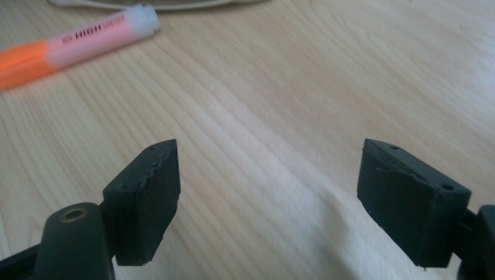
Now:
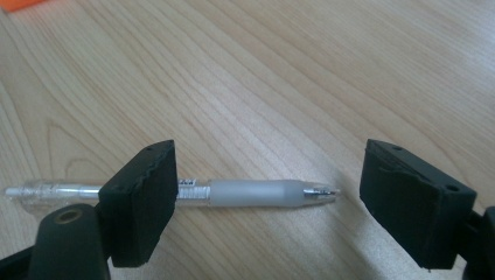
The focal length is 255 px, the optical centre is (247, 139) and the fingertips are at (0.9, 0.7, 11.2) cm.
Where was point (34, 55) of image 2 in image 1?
[23, 140]
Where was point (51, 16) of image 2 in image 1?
[43, 95]
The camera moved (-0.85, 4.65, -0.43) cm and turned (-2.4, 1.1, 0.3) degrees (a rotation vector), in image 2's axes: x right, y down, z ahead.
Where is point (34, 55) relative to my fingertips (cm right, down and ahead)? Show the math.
Same point in image 1: (23, 140)
Lens distortion: small
With the camera's turn undone = (23, 140) rotated by (2.4, -1.1, -0.3) degrees = (14, 130)
Parallax in y = 130 - 55 = 75 px
Pixels from centre = 130 - 139 = -9 px
Depth = (focal length × move down - pixels from centre × move ahead) / parallax = (255 × 4.65 - (-9) × (-0.43)) / 75 = (1185.75 - 3.87) / 75 = 1181.88 / 75 = 15.8 cm
Right of the camera = (x - centre x) × depth / focal length = (34 - 247) × 15.8 / 255 = -13.2 cm
Down from the camera = (y - centre y) × depth / focal length = (55 - 139) × 15.8 / 255 = -5.2 cm
From the fingertips = (right, down, depth) - fingertips = (-13.2, -5.2, 15.8) - (0.9, 0.7, 11.2) = (-14.1, -5.9, 4.6) cm
Between the fingers? no
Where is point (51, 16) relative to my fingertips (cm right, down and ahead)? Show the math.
Same point in image 1: (43, 95)
Lens distortion: small
With the camera's turn undone = (43, 95) rotated by (2.4, -1.1, -0.3) degrees = (33, 84)
Parallax in y = 84 - 16 = 68 px
Pixels from centre = 84 - 139 = -55 px
Depth = (focal length × move down - pixels from centre × move ahead) / parallax = (255 × 4.65 - (-55) × (-0.43)) / 68 = (1185.75 - 23.65) / 68 = 1162.1 / 68 = 17.1 cm
Right of the camera = (x - centre x) × depth / focal length = (51 - 247) × 17.1 / 255 = -13.1 cm
Down from the camera = (y - centre y) × depth / focal length = (16 - 139) × 17.1 / 255 = -8.2 cm
From the fingertips = (right, down, depth) - fingertips = (-13.1, -8.2, 17.1) - (0.9, 0.7, 11.2) = (-14.0, -8.9, 5.9) cm
Between the fingers? no
